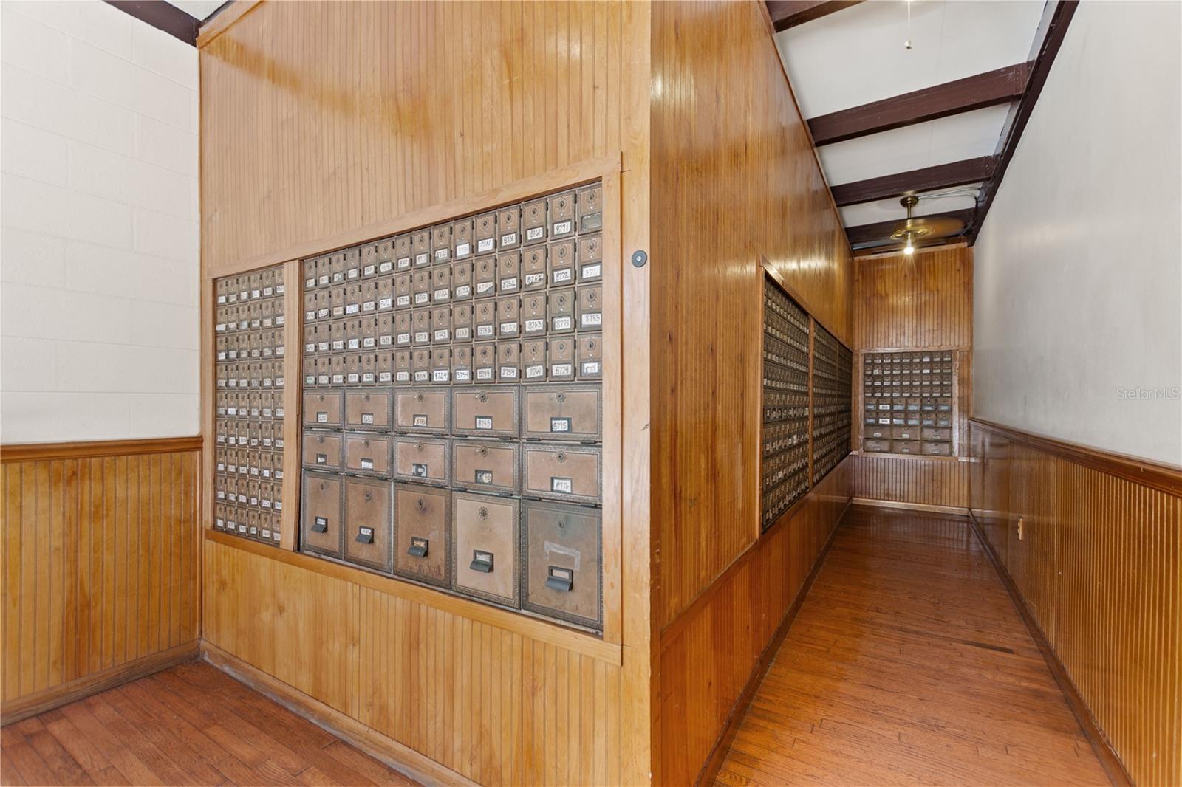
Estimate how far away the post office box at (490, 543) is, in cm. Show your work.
Edge pixels: (487, 497), (487, 599)
Physical size: about 29.9 cm
Apparent size = 599 - 497 = 102 px
Focal length: about 490 px
Distance from the camera = focal length * physical size / apparent size = 490 * 29.9 / 102 = 143.6 cm
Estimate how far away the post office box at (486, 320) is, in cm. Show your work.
Edge pixels: (485, 301), (486, 339)
Physical size: about 11.1 cm
Apparent size = sqrt((486 - 485)^2 + (339 - 301)^2) = 38 px
Distance from the camera = focal length * physical size / apparent size = 490 * 11.1 / 38 = 143.1 cm
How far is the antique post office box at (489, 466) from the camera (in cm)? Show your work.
Edge pixels: (453, 466), (518, 466)
Physical size: about 19.3 cm
Apparent size = 518 - 453 = 65 px
Distance from the camera = focal length * physical size / apparent size = 490 * 19.3 / 65 = 145.5 cm
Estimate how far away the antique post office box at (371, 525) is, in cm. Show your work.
Edge pixels: (369, 479), (368, 567)
Physical size: about 30.7 cm
Apparent size = sqrt((369 - 368)^2 + (567 - 479)^2) = 88 px
Distance from the camera = focal length * physical size / apparent size = 490 * 30.7 / 88 = 170.9 cm
